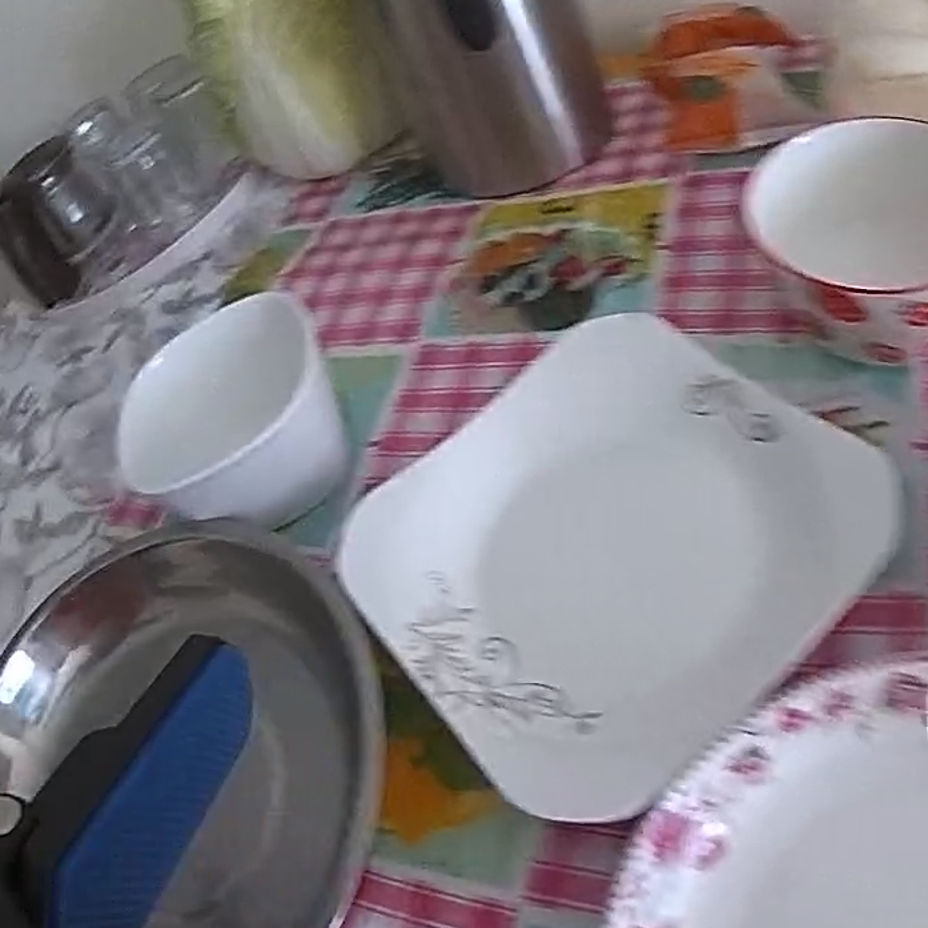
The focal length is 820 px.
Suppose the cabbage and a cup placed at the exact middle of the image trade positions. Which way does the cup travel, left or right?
left
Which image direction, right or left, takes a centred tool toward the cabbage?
left
